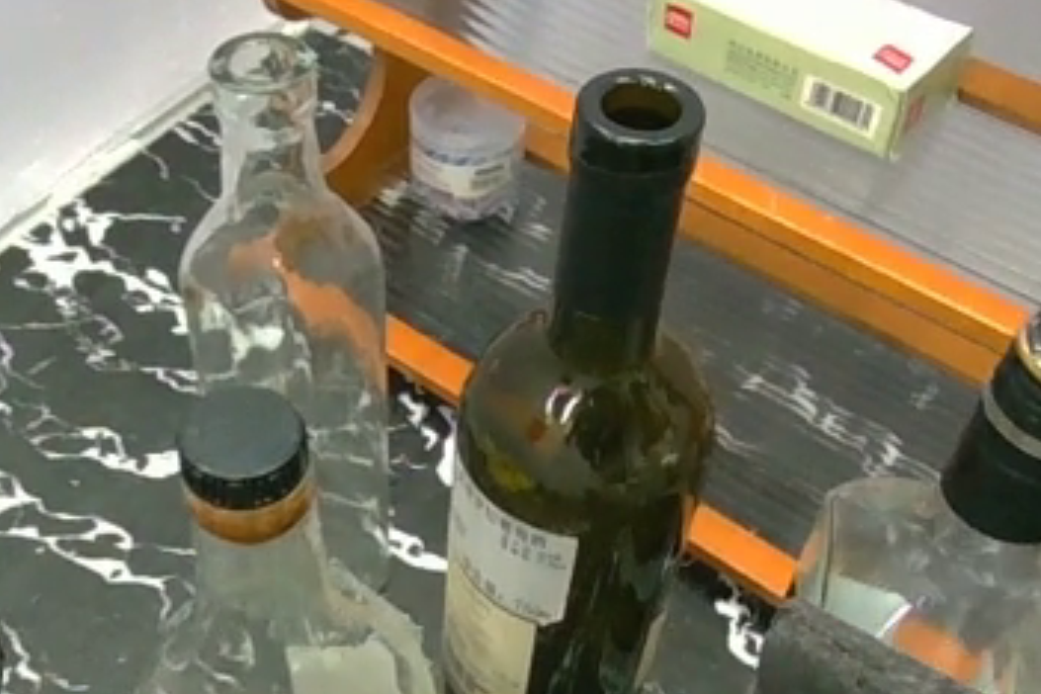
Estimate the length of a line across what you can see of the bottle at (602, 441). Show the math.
Actual span ≈ 6.9 cm
Edges: (460, 401), (700, 469)
Apparent span = √((700 - 460)² + (469 - 401)²) = 249 px
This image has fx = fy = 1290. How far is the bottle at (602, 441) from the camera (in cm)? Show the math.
Depth = focal length · actual span / apparent span = 1290 · 6.9 / 249 = 35.7 cm
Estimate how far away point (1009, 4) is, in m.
0.585
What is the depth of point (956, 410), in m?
0.612
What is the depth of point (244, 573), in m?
0.297
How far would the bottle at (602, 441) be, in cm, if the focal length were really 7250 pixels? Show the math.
Depth = focal length · actual span / apparent span = 7250 · 6.9 / 249 = 200.9 cm
